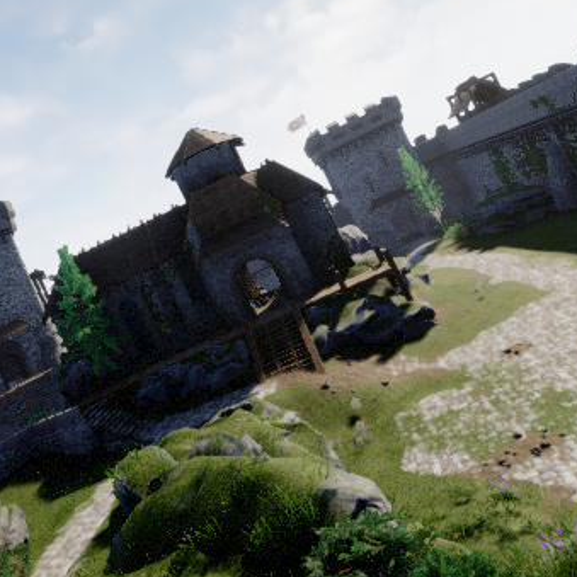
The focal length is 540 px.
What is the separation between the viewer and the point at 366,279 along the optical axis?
32.7m

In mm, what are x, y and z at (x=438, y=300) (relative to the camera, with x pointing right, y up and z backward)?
(8849, -411, -36373)

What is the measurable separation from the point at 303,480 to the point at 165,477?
5116 mm

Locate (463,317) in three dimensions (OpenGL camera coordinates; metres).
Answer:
(9.17, -1.26, -32.55)

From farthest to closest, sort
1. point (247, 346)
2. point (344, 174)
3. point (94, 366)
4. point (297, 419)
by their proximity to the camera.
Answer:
point (344, 174), point (94, 366), point (247, 346), point (297, 419)

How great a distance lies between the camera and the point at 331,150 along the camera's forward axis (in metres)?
68.3

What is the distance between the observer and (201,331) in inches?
1508

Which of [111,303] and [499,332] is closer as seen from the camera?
[499,332]

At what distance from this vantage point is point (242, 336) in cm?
3336

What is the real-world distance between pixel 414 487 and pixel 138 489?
337 inches

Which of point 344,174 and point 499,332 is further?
point 344,174

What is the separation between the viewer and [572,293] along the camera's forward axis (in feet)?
96.7

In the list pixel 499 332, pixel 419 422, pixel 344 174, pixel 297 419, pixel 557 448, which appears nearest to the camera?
pixel 557 448

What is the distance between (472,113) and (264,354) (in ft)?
171

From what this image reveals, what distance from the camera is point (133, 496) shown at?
59.0 feet

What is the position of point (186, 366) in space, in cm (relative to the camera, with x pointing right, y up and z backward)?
(-608, -440, -3214)

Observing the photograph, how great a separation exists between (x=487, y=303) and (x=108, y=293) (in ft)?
78.3

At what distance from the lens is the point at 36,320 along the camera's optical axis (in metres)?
51.6

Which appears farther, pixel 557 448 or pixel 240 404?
pixel 240 404

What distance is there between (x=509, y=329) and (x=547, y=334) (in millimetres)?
2393

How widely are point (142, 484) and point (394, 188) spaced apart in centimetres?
5778

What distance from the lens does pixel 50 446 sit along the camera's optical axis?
1175 inches

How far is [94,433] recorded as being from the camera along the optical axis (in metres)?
30.1
